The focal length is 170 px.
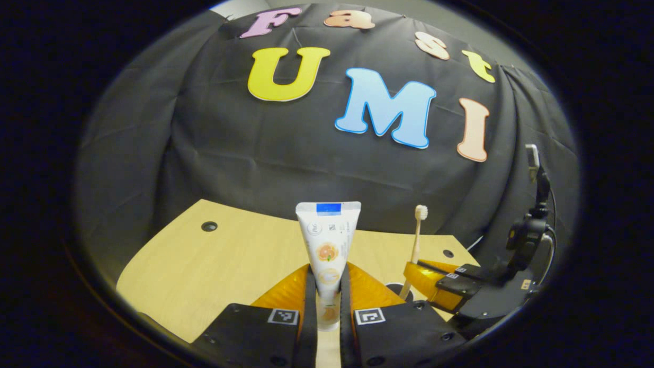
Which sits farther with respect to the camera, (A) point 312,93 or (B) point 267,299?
(A) point 312,93

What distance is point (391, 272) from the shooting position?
1.349ft

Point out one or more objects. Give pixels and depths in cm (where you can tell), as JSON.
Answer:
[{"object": "cable", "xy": [552, 252]}, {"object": "table", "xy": [222, 263], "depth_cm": 34.1}, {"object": "cup", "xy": [395, 287]}, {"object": "white toothpaste tube", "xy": [328, 242], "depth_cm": 9.7}]

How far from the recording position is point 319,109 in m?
0.655

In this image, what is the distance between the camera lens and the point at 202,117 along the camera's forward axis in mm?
625

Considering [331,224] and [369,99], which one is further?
[369,99]

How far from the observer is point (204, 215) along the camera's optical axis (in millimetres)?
515

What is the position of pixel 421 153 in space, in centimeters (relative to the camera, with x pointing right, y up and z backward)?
(41.4, 15.6, -65.3)

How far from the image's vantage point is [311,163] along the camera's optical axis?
72.1 centimetres

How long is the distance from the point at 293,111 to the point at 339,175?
0.373 metres

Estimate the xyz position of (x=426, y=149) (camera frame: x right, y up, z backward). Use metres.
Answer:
(0.438, 0.178, -0.642)

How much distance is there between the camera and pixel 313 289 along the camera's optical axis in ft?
0.303

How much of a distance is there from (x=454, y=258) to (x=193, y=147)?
1.359 meters

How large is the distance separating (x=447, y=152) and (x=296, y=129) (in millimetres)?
691

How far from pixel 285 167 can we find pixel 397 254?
1.968ft

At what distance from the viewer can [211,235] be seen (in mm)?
430

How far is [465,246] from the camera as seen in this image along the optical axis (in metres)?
0.774
